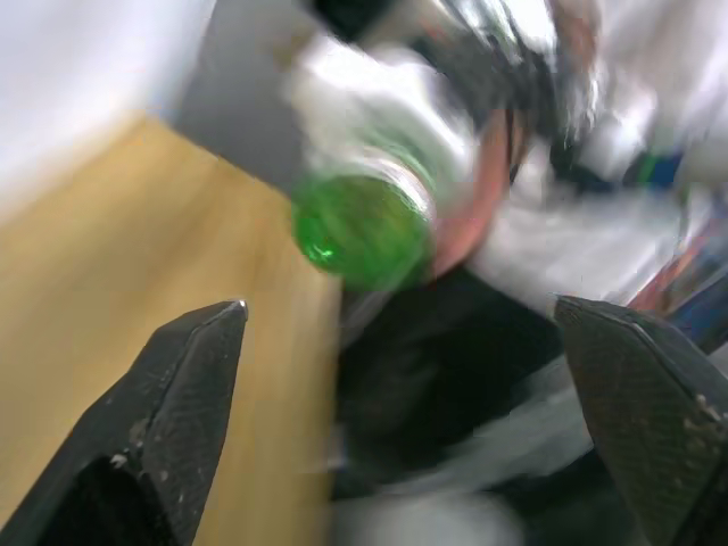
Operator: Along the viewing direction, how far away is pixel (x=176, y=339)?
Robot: The distance from the camera to pixel (x=176, y=339) is 7.3 centimeters.
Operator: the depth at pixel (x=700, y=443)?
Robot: The estimated depth of pixel (x=700, y=443) from the camera is 6.0 centimeters.
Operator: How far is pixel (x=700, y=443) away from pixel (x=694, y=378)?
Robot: The real-world distance between pixel (x=700, y=443) and pixel (x=694, y=378) is approximately 0.9 centimeters.
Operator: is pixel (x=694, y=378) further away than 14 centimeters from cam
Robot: No
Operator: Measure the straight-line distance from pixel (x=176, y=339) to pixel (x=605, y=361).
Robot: The distance of pixel (x=176, y=339) from pixel (x=605, y=361) is about 7.5 centimeters.
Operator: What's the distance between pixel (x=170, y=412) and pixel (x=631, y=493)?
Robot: Straight-line distance, pixel (x=170, y=412) to pixel (x=631, y=493): 7.6 centimeters.
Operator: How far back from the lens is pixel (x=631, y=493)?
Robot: Pixel (x=631, y=493) is at a depth of 7.5 centimeters.
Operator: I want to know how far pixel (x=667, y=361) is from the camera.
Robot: The range from the camera to pixel (x=667, y=361) is 6.6 centimeters.
